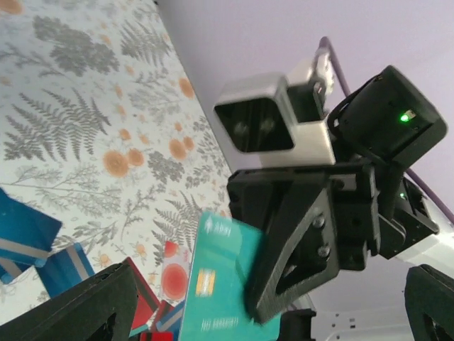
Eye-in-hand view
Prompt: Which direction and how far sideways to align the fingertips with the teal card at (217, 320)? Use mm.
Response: I'd say 22 mm left.

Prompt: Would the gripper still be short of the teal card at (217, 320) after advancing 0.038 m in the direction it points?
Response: No.

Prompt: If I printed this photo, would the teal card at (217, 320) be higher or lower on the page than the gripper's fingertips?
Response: In the photo, the teal card at (217, 320) appears lower than the gripper's fingertips.

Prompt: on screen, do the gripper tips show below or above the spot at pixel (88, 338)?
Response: The gripper tips appear above the spot at pixel (88, 338) in the shot.

